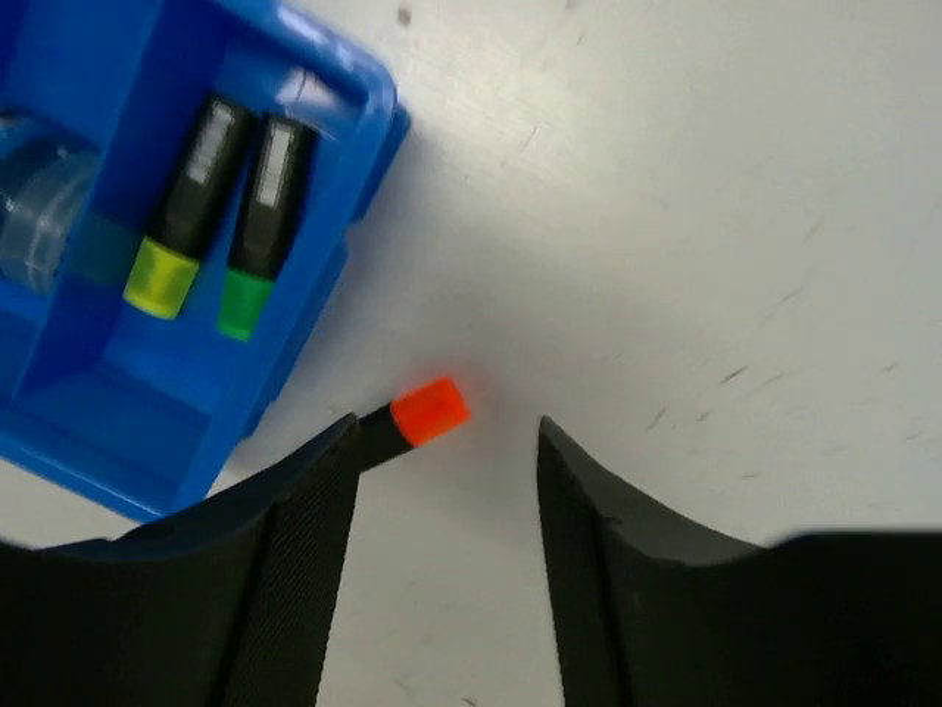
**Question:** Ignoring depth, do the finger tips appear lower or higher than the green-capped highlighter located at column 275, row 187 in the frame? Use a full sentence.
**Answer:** In the frame, the finger tips appear lower than the green-capped highlighter located at column 275, row 187.

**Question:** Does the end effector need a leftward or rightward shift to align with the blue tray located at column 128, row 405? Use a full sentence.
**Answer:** To center on the blue tray located at column 128, row 405, the arm must translate left.

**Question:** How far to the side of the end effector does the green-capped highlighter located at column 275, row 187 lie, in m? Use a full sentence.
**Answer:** The lateral shift required before the jaws line up with the green-capped highlighter located at column 275, row 187 is 0.082 m to the left.

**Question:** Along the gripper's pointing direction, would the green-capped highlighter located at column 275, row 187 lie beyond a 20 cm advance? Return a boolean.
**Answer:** False

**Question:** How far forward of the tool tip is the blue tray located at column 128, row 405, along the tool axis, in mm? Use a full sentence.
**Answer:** In the pointing direction, the distance still to close between the jaws and the blue tray located at column 128, row 405 is 76 mm.

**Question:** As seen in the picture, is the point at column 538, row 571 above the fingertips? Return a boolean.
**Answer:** False.

